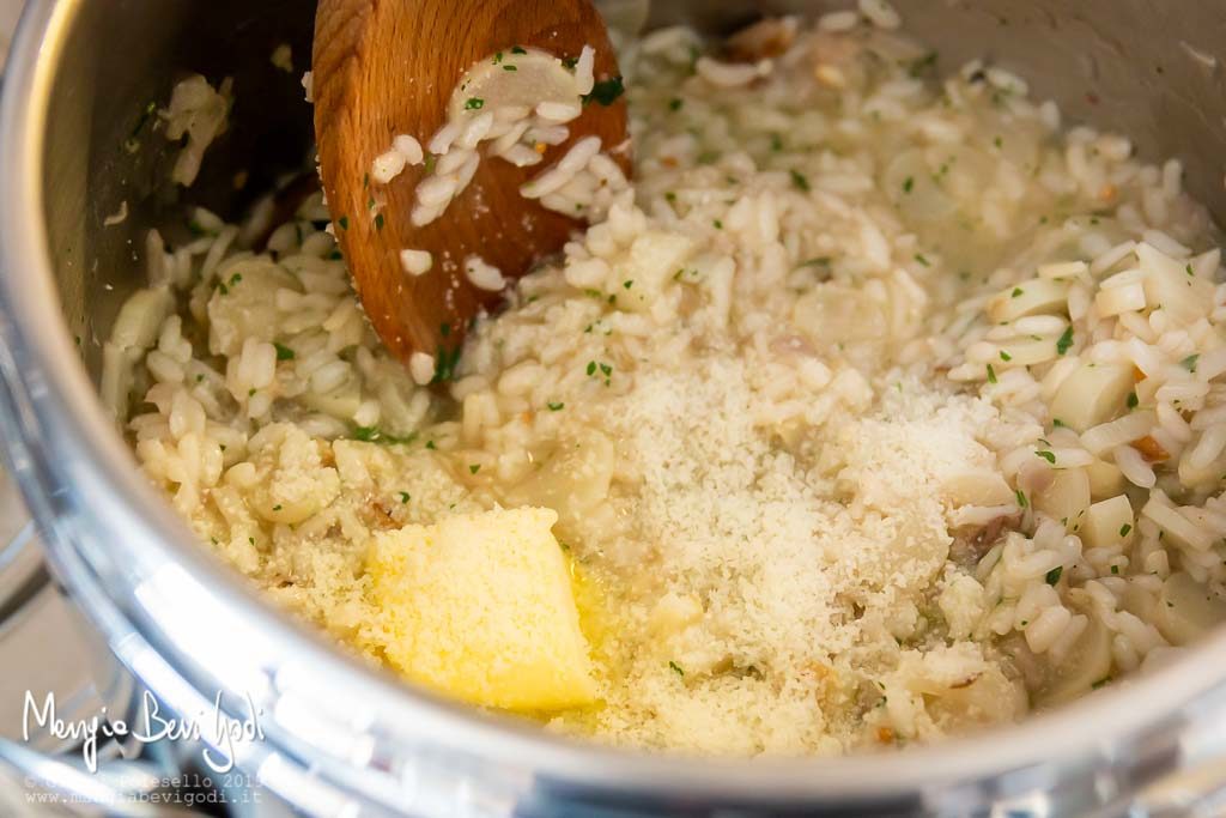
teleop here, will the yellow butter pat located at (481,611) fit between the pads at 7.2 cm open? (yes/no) yes
